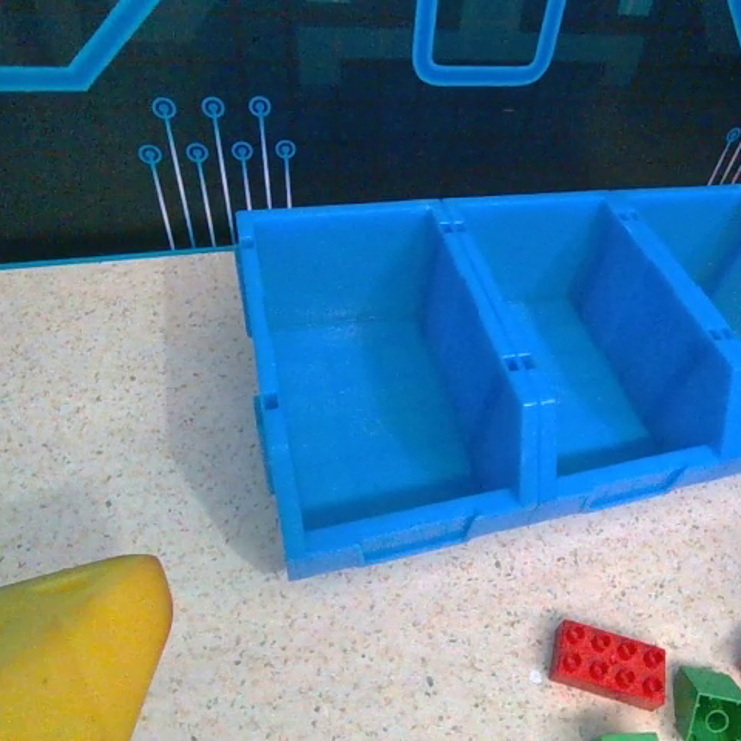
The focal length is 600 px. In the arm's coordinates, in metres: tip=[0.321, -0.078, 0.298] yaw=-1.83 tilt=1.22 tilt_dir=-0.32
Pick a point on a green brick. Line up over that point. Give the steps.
Green brick: at (710, 703)
Where the gripper would land: below the image
Error right in the image ≈ 0.186 m
Error up in the image ≈ 0.055 m
Image right, in the arm's axes = (cos(yaw), sin(yaw)) = (cos(-1.83), sin(-1.83)) = (-0.256, -0.967)
Image up, in the arm's axes = (-sin(yaw), cos(yaw)) = (0.967, -0.256)
Move = error right × image right + error up × image up = 0.186 × (-0.256, -0.967) + 0.055 × (0.967, -0.256) = (0.006, -0.194) m
Target = tip + move = (0.321, -0.078) + (0.006, -0.194) = (0.327, -0.272) m
Distance to move = √(0.006² + (-0.194)²) = 0.194 m
Lined up before moving (within 0.02 m)? 0.194 ≥ 0.02, so no
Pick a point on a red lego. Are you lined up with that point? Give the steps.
Red lego: at (601, 663)
Where the gripper would land: below the image
Error right in the image ≈ 0.125 m
Error up in the image ≈ 0.074 m
Image right, in the arm's axes = (cos(yaw), sin(yaw)) = (cos(-1.83), sin(-1.83)) = (-0.256, -0.967)
Image up, in the arm's axes = (-sin(yaw), cos(yaw)) = (0.967, -0.256)
Move = error right × image right + error up × image up = 0.125 × (-0.256, -0.967) + 0.074 × (0.967, -0.256) = (0.040, -0.140) m
Target = tip + move = (0.321, -0.078) + (0.040, -0.140) = (0.361, -0.218) m
Distance to move = √(0.040² + (-0.140)²) = 0.146 m
Lined up (within 0.02 m)? 0.146 ≥ 0.02, so no
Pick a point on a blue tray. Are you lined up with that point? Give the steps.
Blue tray: at (480, 366)
Where the gripper would land: below the image
Error right in the image ≈ 0.044 m
Error up in the image ≈ 0.236 m
Image right, in the arm's axes = (cos(yaw), sin(yaw)) = (cos(-1.83), sin(-1.83)) = (-0.256, -0.967)
Image up, in the arm's axes = (-sin(yaw), cos(yaw)) = (0.967, -0.256)
Move = error right × image right + error up × image up = 0.044 × (-0.256, -0.967) + 0.236 × (0.967, -0.256) = (0.217, -0.103) m
Target = tip + move = (0.321, -0.078) + (0.217, -0.103) = (0.538, -0.181) m
Distance to move = √(0.217² + (-0.103)²) = 0.240 m
Lined up (within 0.02 m)? 0.240 ≥ 0.02, so no
